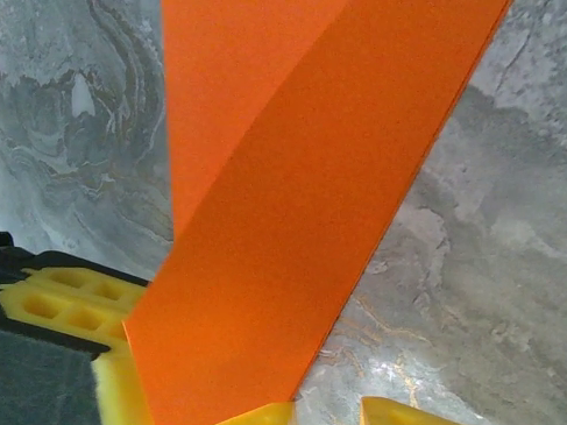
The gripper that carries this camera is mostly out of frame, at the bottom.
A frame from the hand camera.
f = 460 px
What's the lateral misalignment of the orange paper at (295,207) relative to the jaws? Tell me briefly.
Answer: Should be 0.3in left.
